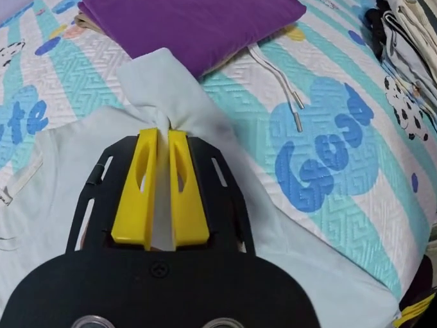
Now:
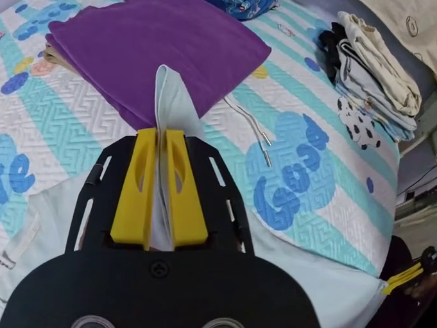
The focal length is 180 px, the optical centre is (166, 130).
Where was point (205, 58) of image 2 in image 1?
[226, 7]
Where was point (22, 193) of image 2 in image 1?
[34, 134]
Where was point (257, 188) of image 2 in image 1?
[281, 154]
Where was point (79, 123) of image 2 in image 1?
[96, 72]
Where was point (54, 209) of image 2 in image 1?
[57, 148]
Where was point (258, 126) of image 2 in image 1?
[290, 86]
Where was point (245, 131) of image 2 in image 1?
[273, 88]
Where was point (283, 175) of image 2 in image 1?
[317, 145]
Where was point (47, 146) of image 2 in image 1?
[64, 92]
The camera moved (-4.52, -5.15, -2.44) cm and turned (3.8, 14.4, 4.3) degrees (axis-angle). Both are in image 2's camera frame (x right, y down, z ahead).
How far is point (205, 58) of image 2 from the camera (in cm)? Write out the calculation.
In image 1: (226, 7)
Lens distortion: too large to triangulate
Estimated depth ≈ 26.0 cm
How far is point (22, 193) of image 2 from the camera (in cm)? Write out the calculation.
In image 1: (34, 134)
Lens distortion: too large to triangulate
Estimated depth ≈ 19.6 cm
